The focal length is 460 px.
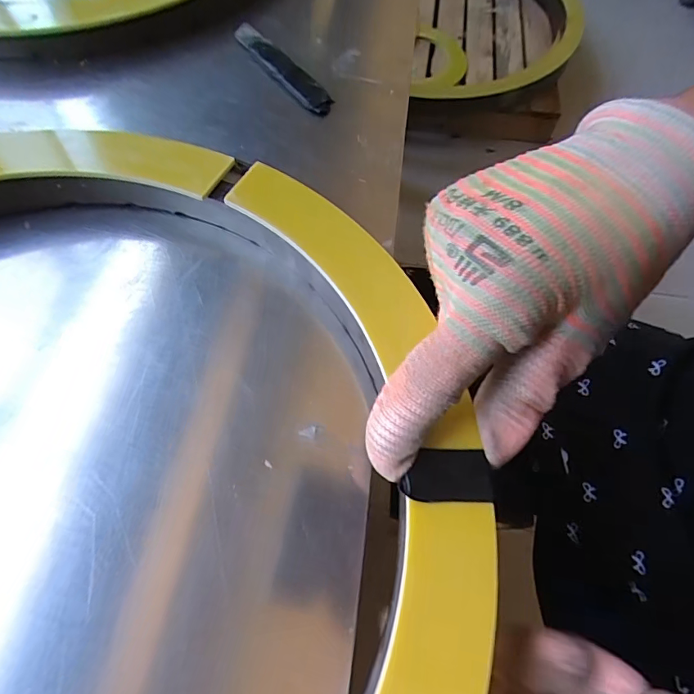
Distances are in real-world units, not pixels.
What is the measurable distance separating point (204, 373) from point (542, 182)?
0.502 feet

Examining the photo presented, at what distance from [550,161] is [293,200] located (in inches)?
4.43

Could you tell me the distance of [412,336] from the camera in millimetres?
192

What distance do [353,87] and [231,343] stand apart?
0.19 meters

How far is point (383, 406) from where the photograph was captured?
15.8 centimetres

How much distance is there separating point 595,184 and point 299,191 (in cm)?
12.9

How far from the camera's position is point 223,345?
0.689ft

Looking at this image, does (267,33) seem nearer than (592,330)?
No

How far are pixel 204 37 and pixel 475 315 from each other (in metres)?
0.31

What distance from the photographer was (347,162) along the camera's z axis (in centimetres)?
26.9

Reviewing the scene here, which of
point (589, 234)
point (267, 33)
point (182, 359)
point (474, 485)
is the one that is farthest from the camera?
point (267, 33)

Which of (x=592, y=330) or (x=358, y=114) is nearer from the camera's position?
(x=592, y=330)

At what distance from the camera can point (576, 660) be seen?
0.539 ft

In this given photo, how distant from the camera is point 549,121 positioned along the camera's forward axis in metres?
1.47

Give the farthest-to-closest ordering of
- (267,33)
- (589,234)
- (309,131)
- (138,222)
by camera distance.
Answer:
(267,33) → (309,131) → (138,222) → (589,234)

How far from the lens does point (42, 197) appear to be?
0.779ft

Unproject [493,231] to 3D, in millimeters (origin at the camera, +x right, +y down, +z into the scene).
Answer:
(47, -37, 147)

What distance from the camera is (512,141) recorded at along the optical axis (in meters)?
1.46

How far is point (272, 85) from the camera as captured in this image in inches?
11.71

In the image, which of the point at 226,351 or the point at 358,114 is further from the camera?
the point at 358,114

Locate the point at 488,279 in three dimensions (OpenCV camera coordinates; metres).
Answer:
(0.044, -0.021, 0.143)

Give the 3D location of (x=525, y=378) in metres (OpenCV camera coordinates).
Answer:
(0.064, 0.011, 0.165)

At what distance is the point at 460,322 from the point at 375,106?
20.2cm
